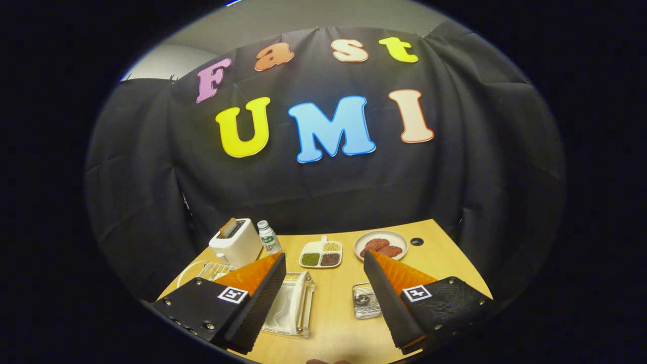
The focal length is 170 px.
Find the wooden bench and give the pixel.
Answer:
[333, 323]

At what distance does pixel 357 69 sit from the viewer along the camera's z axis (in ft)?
1.92

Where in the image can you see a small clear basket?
(365, 301)

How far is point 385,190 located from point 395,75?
0.68 metres

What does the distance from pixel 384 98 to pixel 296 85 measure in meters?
0.41

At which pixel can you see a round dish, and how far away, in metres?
[380,244], 0.559 metres

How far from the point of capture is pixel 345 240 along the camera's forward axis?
662 mm

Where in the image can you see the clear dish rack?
(292, 306)

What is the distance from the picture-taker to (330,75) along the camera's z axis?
602 mm

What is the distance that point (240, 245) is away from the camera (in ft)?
1.63

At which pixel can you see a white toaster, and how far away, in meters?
(236, 243), 0.477 meters

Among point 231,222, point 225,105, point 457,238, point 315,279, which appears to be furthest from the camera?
point 457,238

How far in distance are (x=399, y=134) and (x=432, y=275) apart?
0.67 m

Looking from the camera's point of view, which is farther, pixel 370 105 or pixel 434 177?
pixel 434 177

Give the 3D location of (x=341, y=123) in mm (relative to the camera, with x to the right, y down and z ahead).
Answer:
(55, -330, 674)

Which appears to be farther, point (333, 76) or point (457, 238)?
point (457, 238)

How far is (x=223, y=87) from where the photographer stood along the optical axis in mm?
597

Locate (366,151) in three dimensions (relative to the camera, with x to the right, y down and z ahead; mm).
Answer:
(166, -187, 706)

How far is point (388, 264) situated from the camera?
0.11 meters

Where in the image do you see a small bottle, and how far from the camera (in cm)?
(268, 236), 52.3 cm

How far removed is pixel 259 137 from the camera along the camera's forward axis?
693mm

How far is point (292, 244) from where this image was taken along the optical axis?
2.208ft

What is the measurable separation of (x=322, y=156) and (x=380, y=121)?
326 mm
